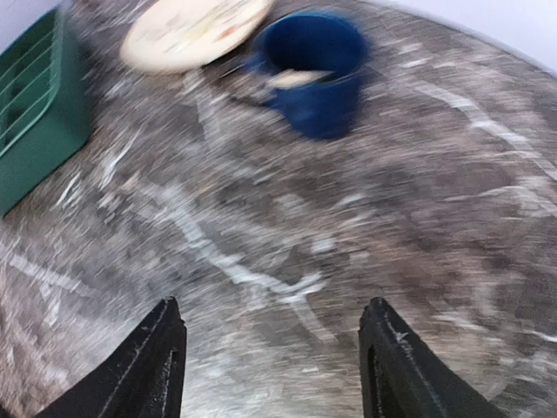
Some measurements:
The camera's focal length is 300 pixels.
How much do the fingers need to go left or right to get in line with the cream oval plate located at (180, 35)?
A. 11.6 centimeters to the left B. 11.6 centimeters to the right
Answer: A
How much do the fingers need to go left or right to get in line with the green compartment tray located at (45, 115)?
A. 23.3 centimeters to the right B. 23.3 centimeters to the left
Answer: B
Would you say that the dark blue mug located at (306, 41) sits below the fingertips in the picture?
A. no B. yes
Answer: A
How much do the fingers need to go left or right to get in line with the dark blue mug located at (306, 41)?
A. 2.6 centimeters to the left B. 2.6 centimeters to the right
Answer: B
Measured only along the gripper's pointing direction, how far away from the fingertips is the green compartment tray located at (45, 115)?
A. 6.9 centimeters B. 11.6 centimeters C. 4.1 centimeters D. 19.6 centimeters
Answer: D
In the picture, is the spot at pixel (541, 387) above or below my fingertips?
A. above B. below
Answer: B
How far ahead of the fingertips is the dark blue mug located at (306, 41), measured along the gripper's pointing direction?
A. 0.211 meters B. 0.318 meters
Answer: A
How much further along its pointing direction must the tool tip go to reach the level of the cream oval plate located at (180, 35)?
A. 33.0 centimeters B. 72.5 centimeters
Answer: A
